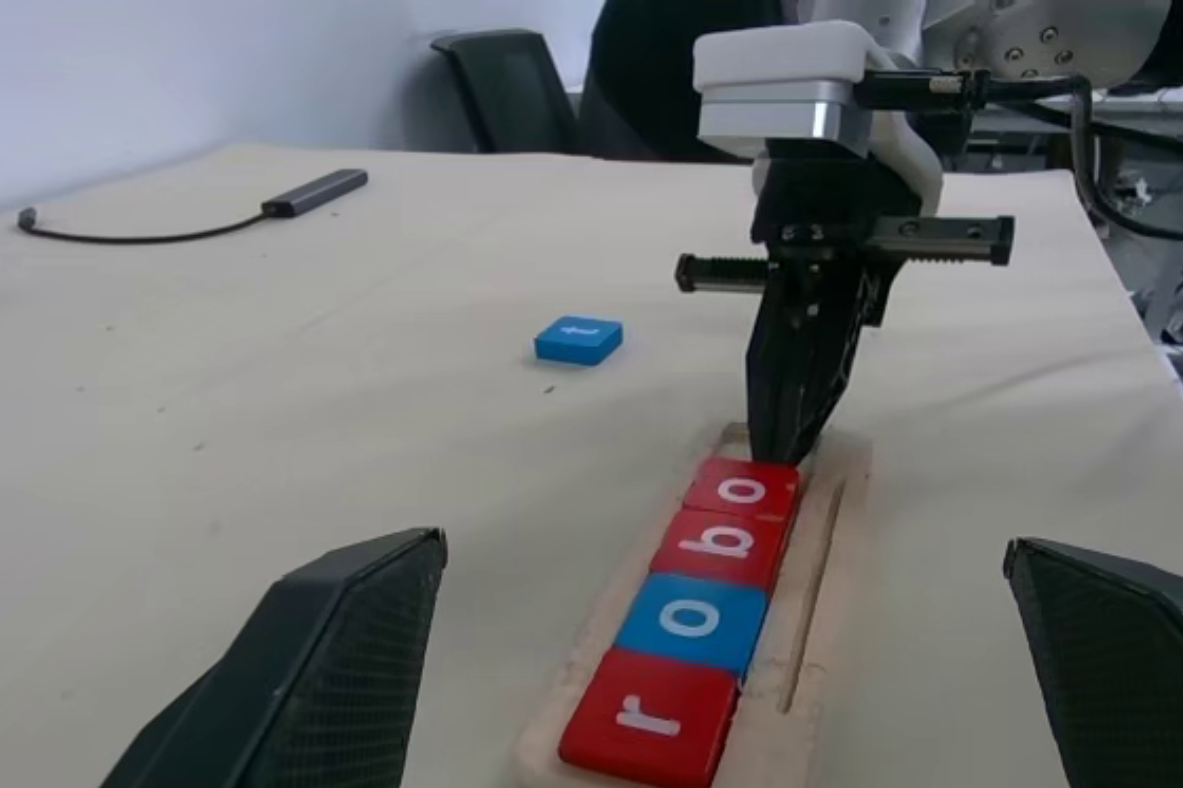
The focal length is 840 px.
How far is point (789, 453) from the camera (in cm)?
27.5
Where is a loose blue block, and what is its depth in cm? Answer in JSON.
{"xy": [575, 339], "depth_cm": 37.4}
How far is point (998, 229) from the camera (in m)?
0.250
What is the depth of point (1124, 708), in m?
0.078
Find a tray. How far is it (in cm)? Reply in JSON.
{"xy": [780, 710], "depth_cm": 19.3}
